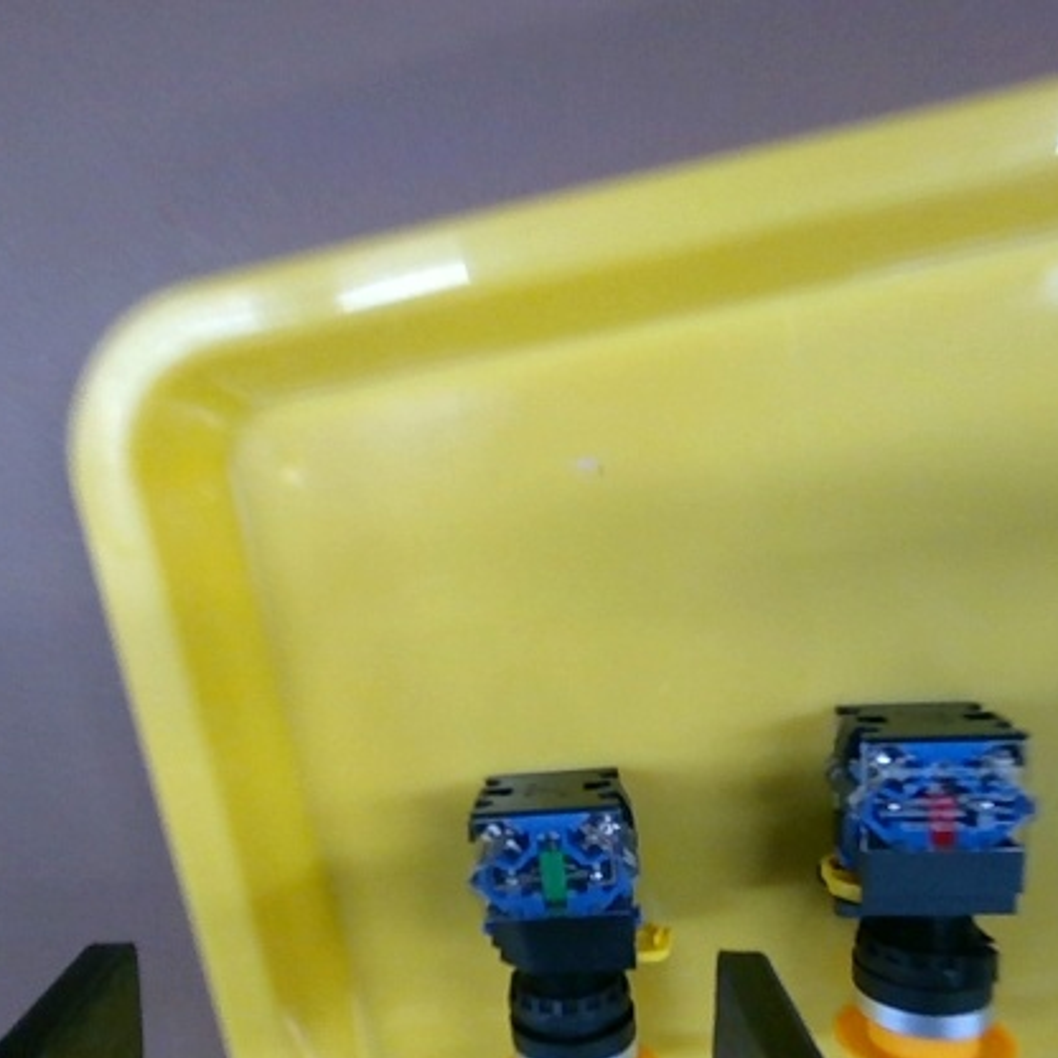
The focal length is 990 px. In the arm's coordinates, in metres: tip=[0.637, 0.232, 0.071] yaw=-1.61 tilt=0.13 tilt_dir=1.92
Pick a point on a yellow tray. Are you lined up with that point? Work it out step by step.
Yellow tray: at (639, 471)
Going straight down, the gripper lands at: (477, 854)
Gap right in the image ≈ 0.035 m
Gap up in the image ≈ 0.081 m
Image right, in the arm's axes = (cos(yaw), sin(yaw)) = (cos(-1.61), sin(-1.61)) = (-0.039, -0.999)
Image up, in the arm's axes = (-sin(yaw), cos(yaw)) = (0.999, -0.039)
Move = gap right × image right + gap up × image up = 0.035 × (-0.039, -0.999) + 0.081 × (0.999, -0.039) = (0.080, -0.038) m
New position = tip + move = (0.637, 0.232) + (0.080, -0.038) = (0.717, 0.194) m
Length of the move = √(0.080² + (-0.038)²) = 0.089 m
Lined up (within 0.02 m)? 0.089 ≥ 0.02, so no
